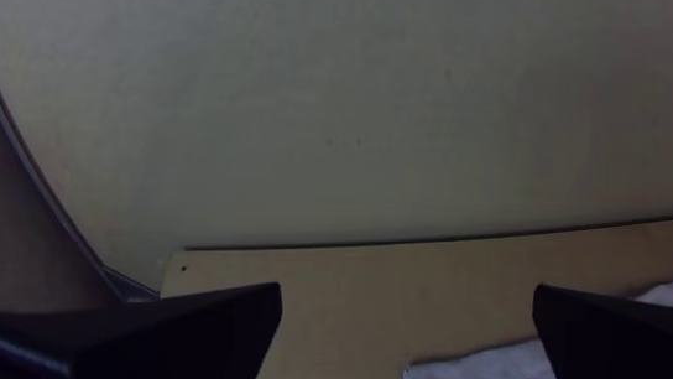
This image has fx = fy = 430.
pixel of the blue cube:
No blue cube in view
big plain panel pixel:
(434, 69)
